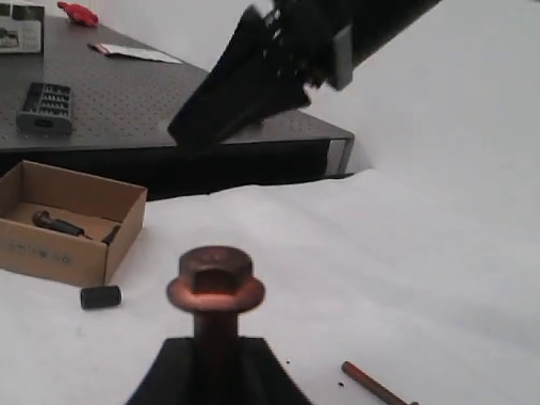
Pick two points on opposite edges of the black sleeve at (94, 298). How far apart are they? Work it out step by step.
Physical size: about 3.6 cm
Opposite edges: (79, 300), (122, 295)
Size in pixels = sqrt((122 - 79)^2 + (300 - 295)^2) = 43 px
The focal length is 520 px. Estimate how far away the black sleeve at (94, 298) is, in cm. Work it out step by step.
Depth = focal length * physical size / size in pixels = 520 * 3.6 / 43 = 43.5 cm
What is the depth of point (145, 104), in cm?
87.3
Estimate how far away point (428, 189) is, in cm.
83.3
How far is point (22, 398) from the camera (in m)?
0.356
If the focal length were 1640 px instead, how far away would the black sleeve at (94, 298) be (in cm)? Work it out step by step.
Depth = focal length * physical size / size in pixels = 1640 * 3.6 / 43 = 137.3 cm
